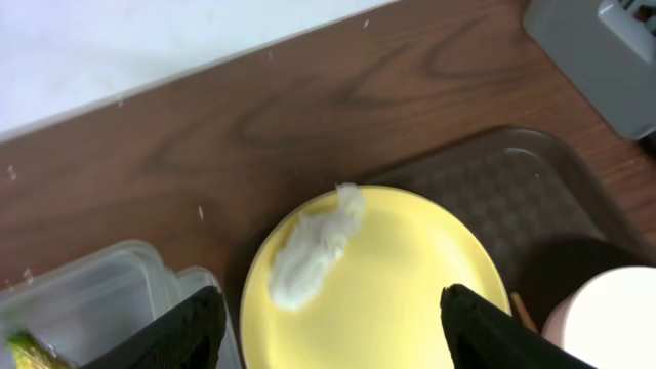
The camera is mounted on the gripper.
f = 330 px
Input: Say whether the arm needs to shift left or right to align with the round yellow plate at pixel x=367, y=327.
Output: right
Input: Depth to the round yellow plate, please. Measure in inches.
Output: approx. 9.6 inches
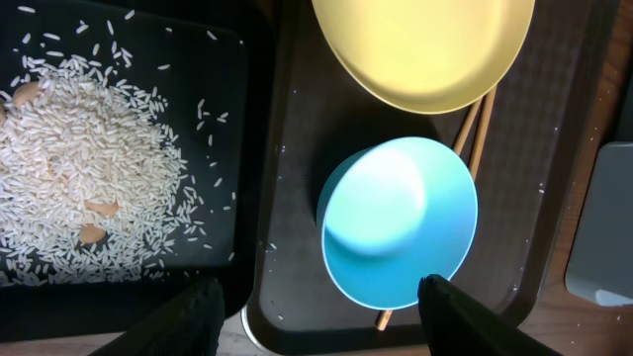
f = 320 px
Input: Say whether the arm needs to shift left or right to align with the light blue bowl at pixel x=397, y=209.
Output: right
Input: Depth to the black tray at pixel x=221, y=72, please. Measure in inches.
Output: approx. 8.0 inches
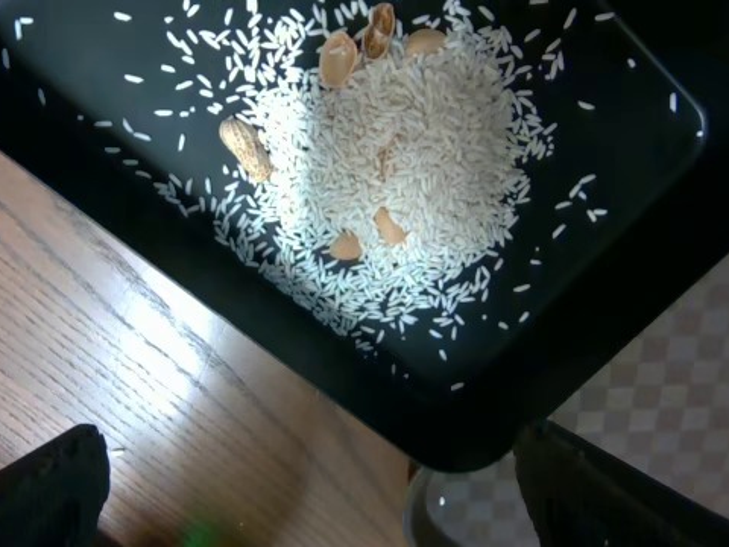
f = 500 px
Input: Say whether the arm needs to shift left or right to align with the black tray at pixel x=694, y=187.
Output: right
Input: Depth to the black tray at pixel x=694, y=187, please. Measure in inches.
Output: approx. 7.7 inches
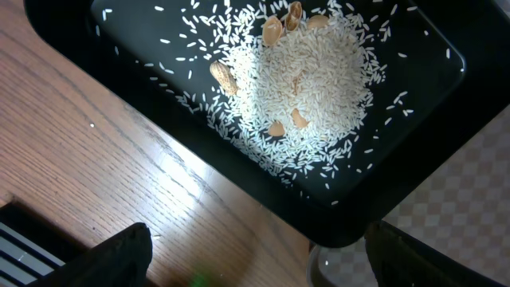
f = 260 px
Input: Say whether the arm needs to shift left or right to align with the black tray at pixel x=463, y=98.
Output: right
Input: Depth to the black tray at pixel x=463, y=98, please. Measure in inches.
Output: approx. 7.6 inches
